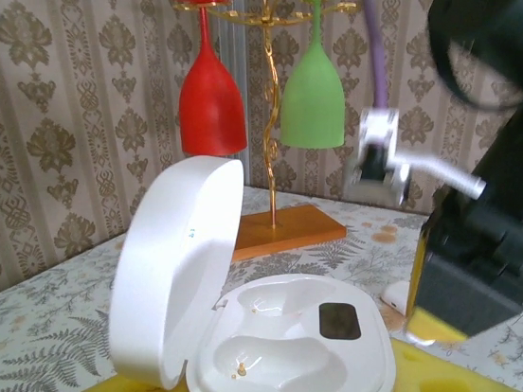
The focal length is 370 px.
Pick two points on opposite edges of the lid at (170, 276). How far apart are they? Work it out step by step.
Physical size ≈ 4.1 cm
Opposite edges: (139, 381), (206, 156)
Size in pixels = √((206 − 139)² + (381 − 156)²) = 235 px
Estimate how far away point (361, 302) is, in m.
0.087
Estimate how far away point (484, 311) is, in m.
0.205
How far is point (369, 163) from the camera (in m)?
0.209
